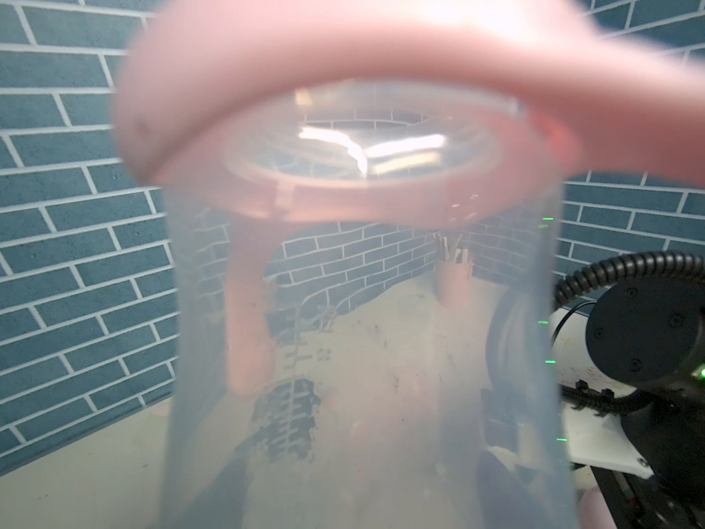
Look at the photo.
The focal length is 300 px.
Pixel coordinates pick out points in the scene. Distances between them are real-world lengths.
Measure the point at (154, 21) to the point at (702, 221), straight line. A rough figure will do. 96 cm.
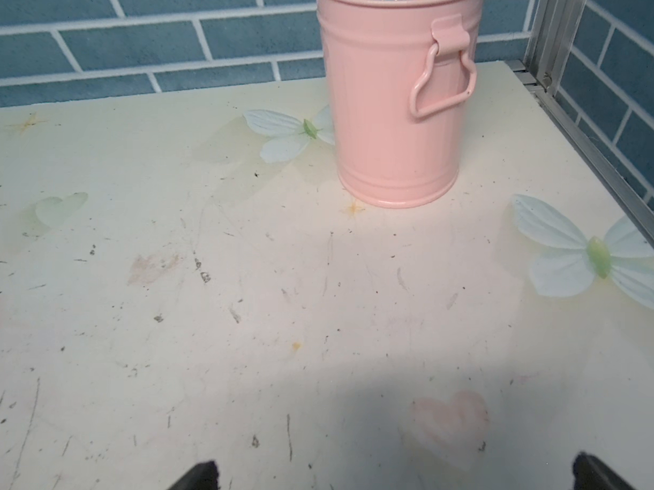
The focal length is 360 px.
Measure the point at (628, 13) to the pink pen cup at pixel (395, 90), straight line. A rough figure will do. 27 cm.
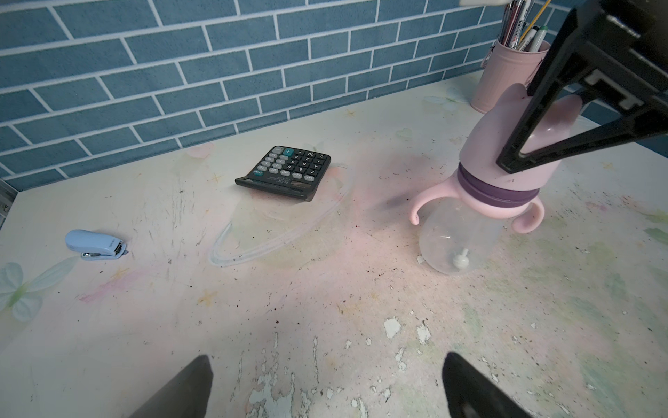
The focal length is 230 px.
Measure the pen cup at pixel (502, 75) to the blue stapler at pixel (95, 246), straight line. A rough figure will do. 74 cm.
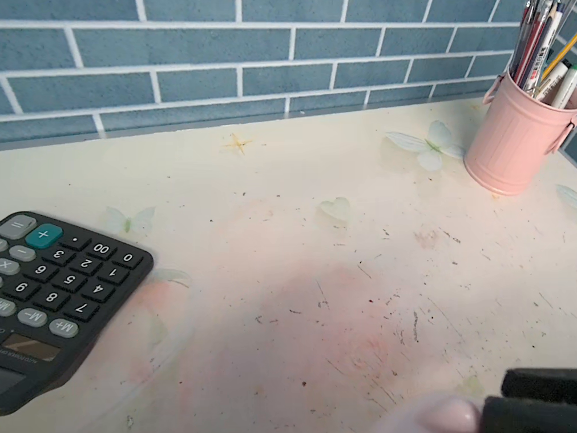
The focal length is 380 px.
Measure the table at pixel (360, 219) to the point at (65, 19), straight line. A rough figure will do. 31 cm.
